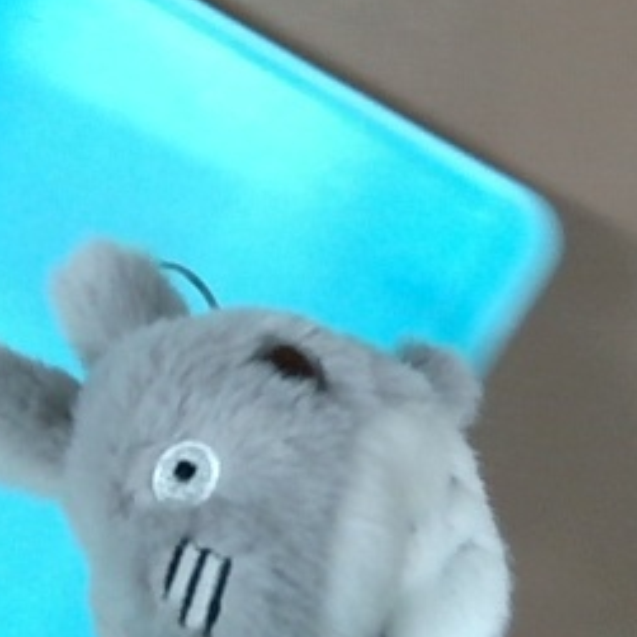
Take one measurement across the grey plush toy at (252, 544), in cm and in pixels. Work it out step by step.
Actual size ≈ 6.3 cm
Edges: (94, 621), (465, 443)
Apparent size = √((465 − 94)² + (621 − 443)²) = 411 px
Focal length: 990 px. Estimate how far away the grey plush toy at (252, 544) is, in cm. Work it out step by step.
Depth = focal length × actual size ÷ apparent size = 990 × 6.3 ÷ 411 = 15.2 cm
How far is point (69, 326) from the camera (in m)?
0.21
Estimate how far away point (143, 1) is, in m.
0.35
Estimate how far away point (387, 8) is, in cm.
33.3
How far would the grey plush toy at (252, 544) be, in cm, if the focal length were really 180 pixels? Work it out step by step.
Depth = focal length × actual size ÷ apparent size = 180 × 6.3 ÷ 411 = 2.8 cm
